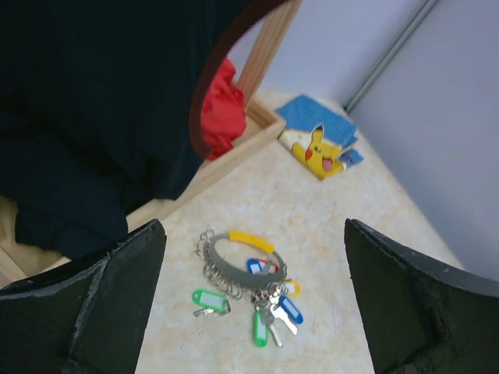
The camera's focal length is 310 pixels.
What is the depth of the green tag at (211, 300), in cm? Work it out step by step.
Physical span ≈ 4.9 cm
Edge pixels: (192, 295), (226, 304)
Apparent span = √((226 − 192)² + (304 − 295)²) = 35 px
Distance from the camera = focal length × physical span / apparent span = 310 × 4.9 / 35 = 43.4 cm
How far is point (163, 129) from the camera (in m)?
0.295
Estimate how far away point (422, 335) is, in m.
0.079
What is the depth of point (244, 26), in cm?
23.2
